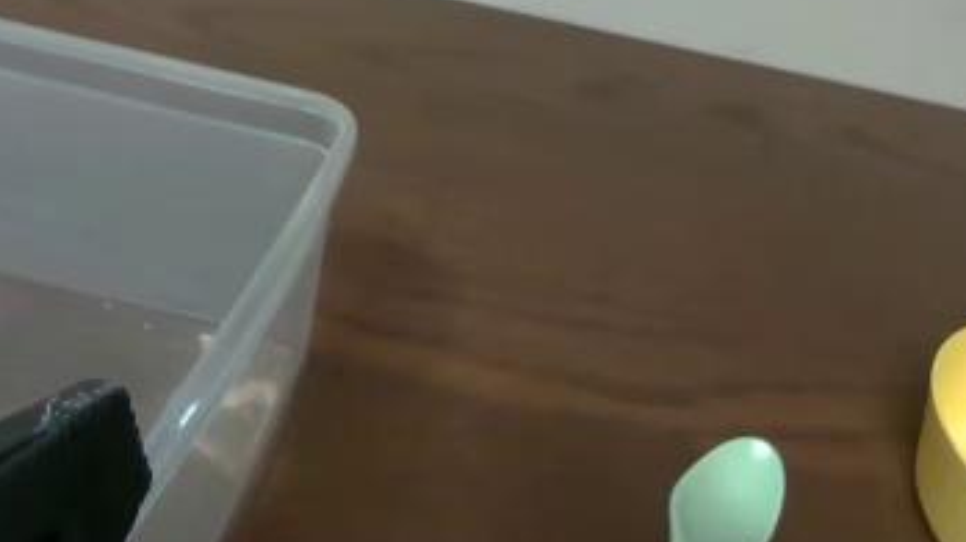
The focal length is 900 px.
What left-right shift would put the TCP in line with the spoon at (x=726, y=499), in m? Roughly is fine.
Answer:
0.06 m right.
Are my fingertips within 0.19 m of the container at (x=1, y=203)? Answer yes or no.
Answer:
No.
Give the depth of the spoon at (x=726, y=499) relative to the camera. (Unit: m) Roughly is fine.
Answer:
0.30 m.
What's the image-vertical offset of the spoon at (x=726, y=499) from the gripper's line in the wrist camera, in m? Roughly is fine.
Answer:
0.16 m down.
